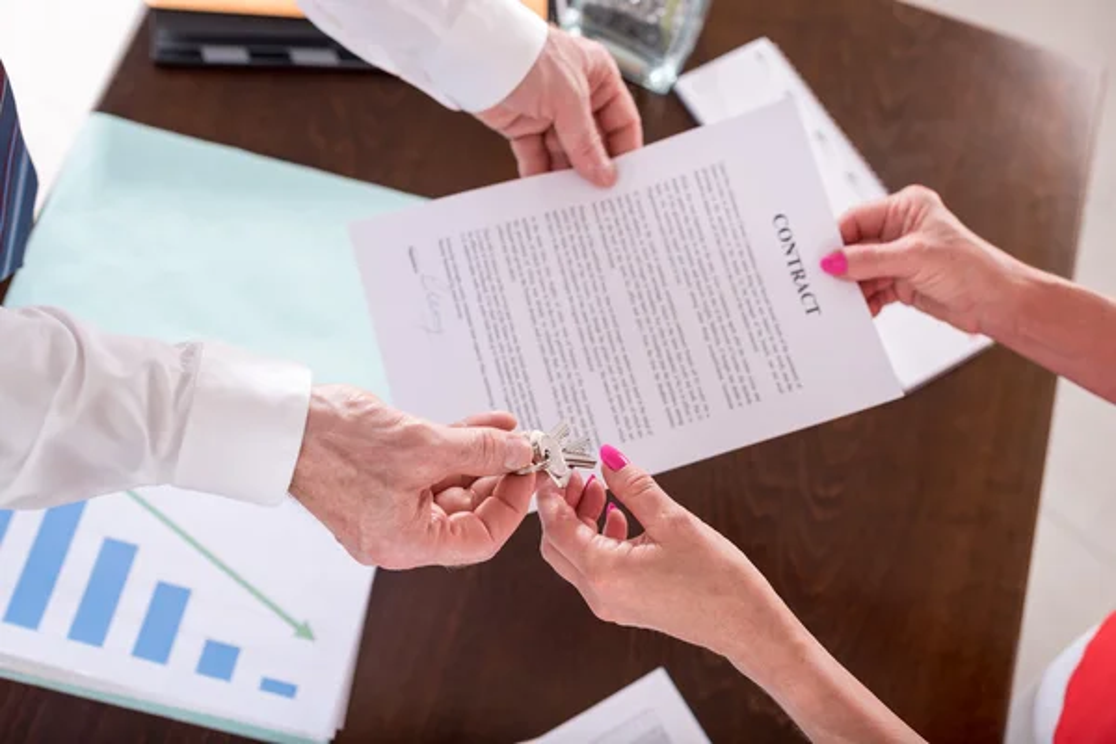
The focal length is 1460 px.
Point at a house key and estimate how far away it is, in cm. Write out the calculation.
Position in the image: (558, 454)
Edge pixels: (532, 451), (596, 460)
Apparent size = √((596 - 532)² + (460 - 451)²) = 65 px
True size ≈ 3.6 cm
Depth = focal length × true size / apparent size = 1460 × 3.6 / 65 = 80.9 cm
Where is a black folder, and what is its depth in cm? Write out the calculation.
Position in the image: (244, 41)
Edge pixels: (151, 34), (371, 66)
Apparent size = √((371 - 151)² + (66 - 34)²) = 222 px
True size ≈ 14.2 cm
Depth = focal length × true size / apparent size = 1460 × 14.2 / 222 = 93.4 cm
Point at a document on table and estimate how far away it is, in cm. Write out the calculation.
Position in the image: (631, 298)
Edge pixels: (371, 305), (858, 294)
Apparent size = √((858 - 371)² + (305 - 294)²) = 487 px
True size ≈ 29.8 cm
Depth = focal length × true size / apparent size = 1460 × 29.8 / 487 = 89.3 cm
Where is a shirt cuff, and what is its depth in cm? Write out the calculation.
Position in the image: (244, 426)
Edge pixels: (227, 495), (259, 358)
Apparent size = √((259 - 227)² + (495 - 358)²) = 141 px
True size ≈ 7.6 cm
Depth = focal length × true size / apparent size = 1460 × 7.6 / 141 = 78.7 cm
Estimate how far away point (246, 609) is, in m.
0.86
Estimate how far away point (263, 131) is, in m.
0.95
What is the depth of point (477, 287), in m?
0.89
